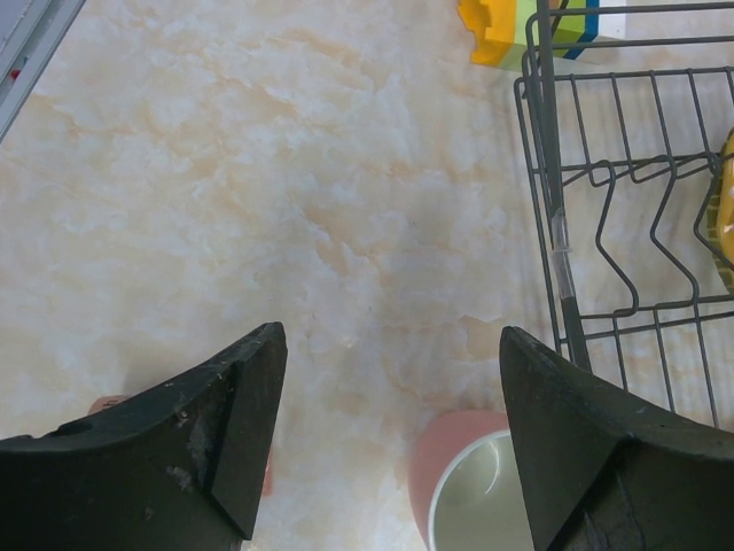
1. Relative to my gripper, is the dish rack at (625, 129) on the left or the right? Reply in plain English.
The lateral correction needed for the dish rack at (625, 129) is to the right.
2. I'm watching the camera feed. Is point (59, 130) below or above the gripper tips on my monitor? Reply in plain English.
In the photo, point (59, 130) is above the gripper tips.
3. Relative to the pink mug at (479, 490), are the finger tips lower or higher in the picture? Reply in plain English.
The finger tips are higher in the picture.
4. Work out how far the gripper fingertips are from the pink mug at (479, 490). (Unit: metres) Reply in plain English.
The gap between the jaw tips and the pink mug at (479, 490) is about 0.207 m.
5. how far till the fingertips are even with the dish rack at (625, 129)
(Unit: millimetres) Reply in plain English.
For the fingertips to be even with the dish rack at (625, 129), the arm must advance 226 mm.
